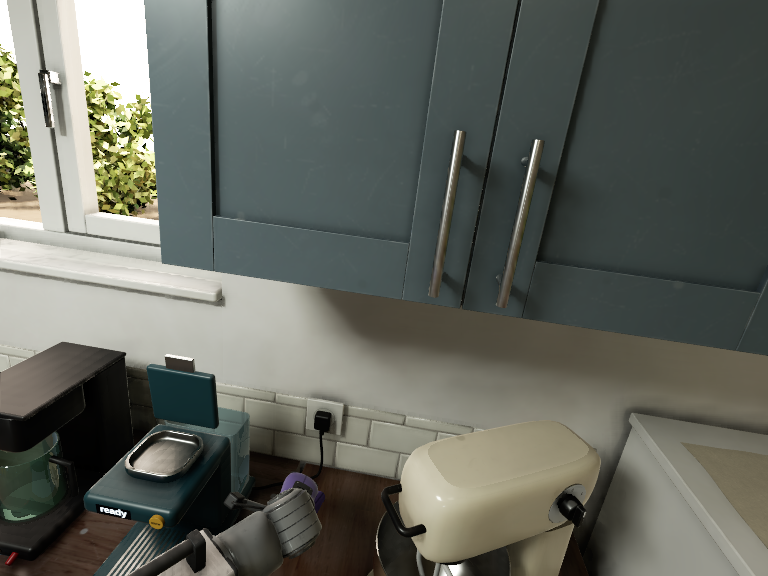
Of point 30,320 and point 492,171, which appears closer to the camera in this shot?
point 492,171

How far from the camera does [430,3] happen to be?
1.297 feet

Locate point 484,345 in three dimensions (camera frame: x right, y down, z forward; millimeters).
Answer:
(208, 119, 838)

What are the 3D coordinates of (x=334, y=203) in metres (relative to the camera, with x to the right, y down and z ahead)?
(-0.057, -0.098, 0.468)

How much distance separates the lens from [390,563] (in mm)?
686

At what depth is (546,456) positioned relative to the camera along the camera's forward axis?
0.59m

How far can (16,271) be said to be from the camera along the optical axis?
0.93 m

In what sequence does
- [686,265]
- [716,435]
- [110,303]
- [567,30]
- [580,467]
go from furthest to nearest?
[110,303]
[716,435]
[580,467]
[686,265]
[567,30]

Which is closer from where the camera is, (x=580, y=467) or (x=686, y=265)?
(x=686, y=265)

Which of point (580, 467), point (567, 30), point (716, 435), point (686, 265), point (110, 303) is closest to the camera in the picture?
point (567, 30)

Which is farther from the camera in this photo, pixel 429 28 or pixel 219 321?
pixel 219 321

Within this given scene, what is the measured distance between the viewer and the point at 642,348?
2.618ft

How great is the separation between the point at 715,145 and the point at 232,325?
2.819 ft

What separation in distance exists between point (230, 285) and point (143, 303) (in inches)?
8.60

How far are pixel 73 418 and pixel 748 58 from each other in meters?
1.17

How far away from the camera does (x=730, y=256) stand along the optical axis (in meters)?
0.43

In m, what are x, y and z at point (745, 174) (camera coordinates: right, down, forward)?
(0.363, -0.114, 0.407)

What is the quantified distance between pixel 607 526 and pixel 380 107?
959mm

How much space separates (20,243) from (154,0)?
90.7cm

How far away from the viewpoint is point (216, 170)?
474mm

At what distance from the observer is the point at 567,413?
0.86m

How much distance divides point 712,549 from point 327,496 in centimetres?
68.2

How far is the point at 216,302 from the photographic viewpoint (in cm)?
88.5
